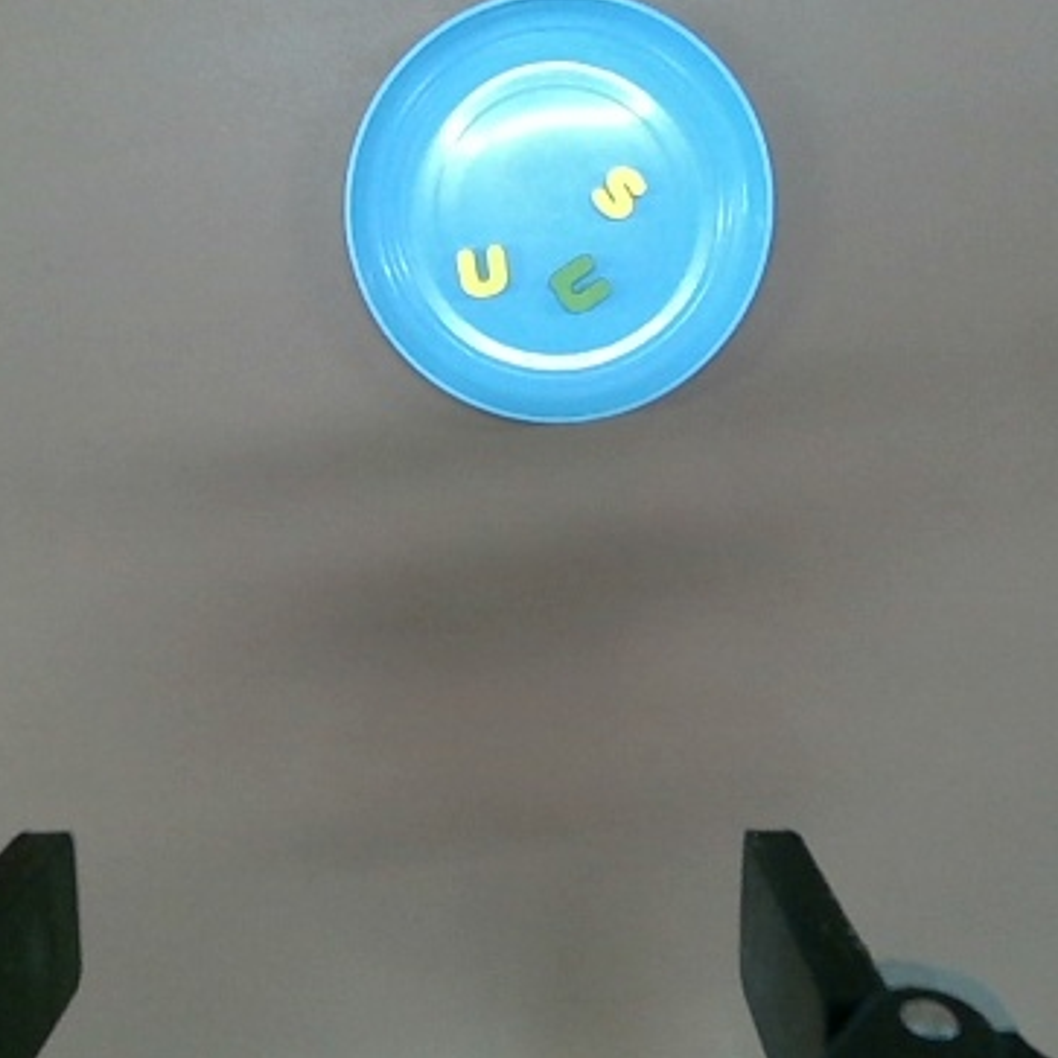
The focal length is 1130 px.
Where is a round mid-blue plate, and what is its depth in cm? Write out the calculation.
Position in the image: (563, 176)
Opposite edges: (345, 205), (770, 205)
Span in the image = 770 - 345 = 425 px
True span ≈ 19.6 cm
Distance = focal length · true span / span in the image = 1130 · 19.6 / 425 = 52.1 cm
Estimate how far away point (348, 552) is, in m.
0.581
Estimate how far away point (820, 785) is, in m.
0.604
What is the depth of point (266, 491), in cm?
57.5
